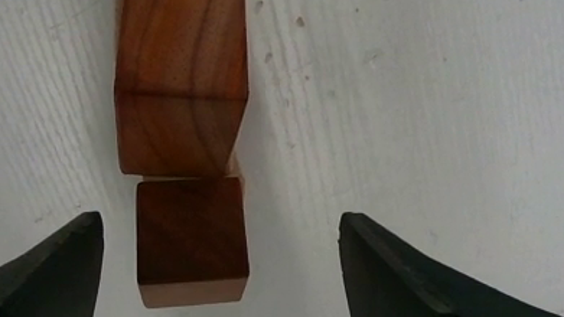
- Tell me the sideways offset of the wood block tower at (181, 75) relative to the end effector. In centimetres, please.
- 1.0 centimetres left.
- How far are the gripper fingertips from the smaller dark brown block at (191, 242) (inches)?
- I estimate 0.8 inches.
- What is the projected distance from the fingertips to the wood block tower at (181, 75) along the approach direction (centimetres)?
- Estimated 1.4 centimetres.
